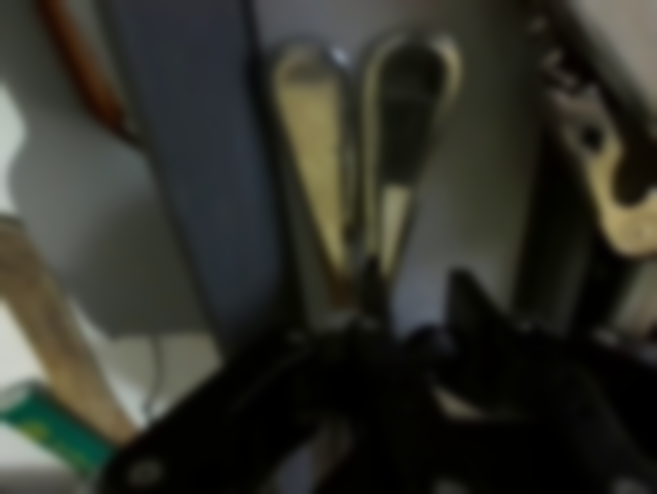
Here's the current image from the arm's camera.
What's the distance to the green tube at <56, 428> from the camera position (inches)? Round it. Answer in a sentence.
The green tube at <56, 428> lies at roughly 9 in from the camera.

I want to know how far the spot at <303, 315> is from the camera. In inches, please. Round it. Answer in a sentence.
Seen from the camera, the spot at <303, 315> lies at a depth of 8 in.

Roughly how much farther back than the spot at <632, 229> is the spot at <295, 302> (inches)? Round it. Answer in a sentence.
The difference in camera distance, the spot at <295, 302> minus the spot at <632, 229>, is 2 in.

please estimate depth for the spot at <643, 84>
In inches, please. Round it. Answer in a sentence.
The spot at <643, 84> sits 5 in from the camera.

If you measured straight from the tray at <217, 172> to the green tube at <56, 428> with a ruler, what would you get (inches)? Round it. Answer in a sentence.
The real-world distance between the tray at <217, 172> and the green tube at <56, 428> is approximately 7 in.

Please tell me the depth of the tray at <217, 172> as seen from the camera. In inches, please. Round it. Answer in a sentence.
From where the picture was taken, the tray at <217, 172> is about 5 in away.

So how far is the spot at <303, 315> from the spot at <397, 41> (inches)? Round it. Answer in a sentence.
distance from the spot at <303, 315> to the spot at <397, 41> is roughly 4 in

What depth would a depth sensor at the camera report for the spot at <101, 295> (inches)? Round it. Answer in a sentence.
Measured from the camera, the spot at <101, 295> is 7 in away.

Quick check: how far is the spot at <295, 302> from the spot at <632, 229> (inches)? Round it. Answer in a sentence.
The direct distance between the spot at <295, 302> and the spot at <632, 229> works out to 4 in.

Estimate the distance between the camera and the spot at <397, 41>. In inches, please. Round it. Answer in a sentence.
The camera sees the spot at <397, 41> at a depth of 5 in.

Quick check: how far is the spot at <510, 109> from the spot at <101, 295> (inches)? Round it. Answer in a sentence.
The vector from the spot at <510, 109> to the spot at <101, 295> has a length of 6 in.

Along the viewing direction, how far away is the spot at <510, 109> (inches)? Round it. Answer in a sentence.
The spot at <510, 109> is at a depth of 6 in.

